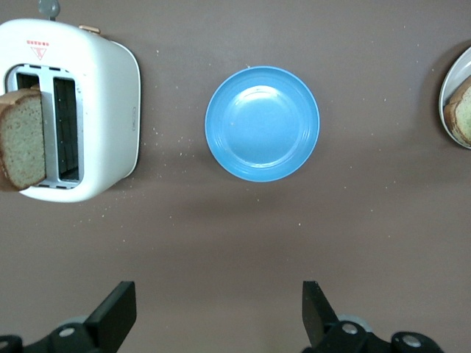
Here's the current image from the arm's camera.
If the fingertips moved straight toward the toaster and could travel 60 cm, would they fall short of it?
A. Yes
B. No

B

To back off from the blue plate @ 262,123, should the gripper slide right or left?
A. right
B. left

B

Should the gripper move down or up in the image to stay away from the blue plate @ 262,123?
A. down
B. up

A

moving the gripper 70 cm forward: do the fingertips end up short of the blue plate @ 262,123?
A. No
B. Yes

A

